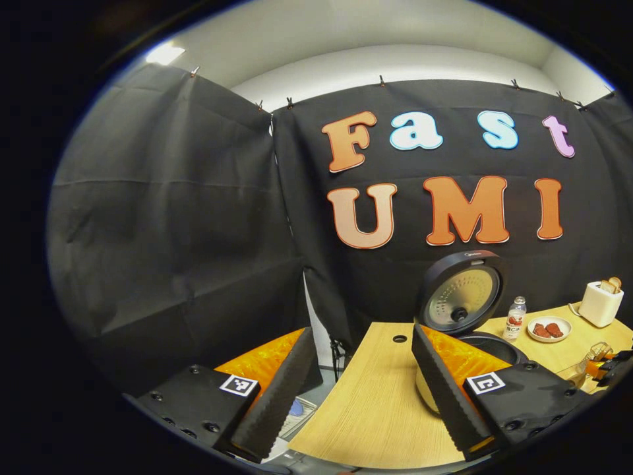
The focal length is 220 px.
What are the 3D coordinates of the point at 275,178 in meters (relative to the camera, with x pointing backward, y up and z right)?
(-1.064, 0.349, -0.223)

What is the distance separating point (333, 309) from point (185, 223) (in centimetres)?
88.7

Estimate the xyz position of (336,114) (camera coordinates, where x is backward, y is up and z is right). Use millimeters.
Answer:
(-911, 715, 69)

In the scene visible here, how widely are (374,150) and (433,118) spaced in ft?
1.09

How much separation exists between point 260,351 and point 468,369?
119mm

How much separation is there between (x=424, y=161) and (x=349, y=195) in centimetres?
37.7

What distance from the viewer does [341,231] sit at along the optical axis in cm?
97.7

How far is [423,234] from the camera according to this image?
77.6cm

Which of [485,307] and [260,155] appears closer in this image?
[485,307]

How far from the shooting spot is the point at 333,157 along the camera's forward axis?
93.8 centimetres

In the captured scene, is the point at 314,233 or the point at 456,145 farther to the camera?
the point at 314,233

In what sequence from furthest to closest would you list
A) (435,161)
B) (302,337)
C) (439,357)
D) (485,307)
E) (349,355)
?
(349,355)
(435,161)
(485,307)
(302,337)
(439,357)

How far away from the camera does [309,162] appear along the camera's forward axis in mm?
1027

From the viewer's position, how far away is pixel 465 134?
2.072ft

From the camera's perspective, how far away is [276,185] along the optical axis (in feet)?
3.48

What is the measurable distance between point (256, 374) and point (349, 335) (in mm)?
1238

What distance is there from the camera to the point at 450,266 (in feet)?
1.04

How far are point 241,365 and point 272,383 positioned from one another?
2.7 centimetres

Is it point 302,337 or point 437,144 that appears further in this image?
point 437,144

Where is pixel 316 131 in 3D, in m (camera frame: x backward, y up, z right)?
(-0.966, 0.616, -0.024)

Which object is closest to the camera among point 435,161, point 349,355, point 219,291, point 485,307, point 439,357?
point 439,357

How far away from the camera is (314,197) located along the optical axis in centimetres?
104.2

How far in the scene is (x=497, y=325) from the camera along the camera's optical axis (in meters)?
0.54
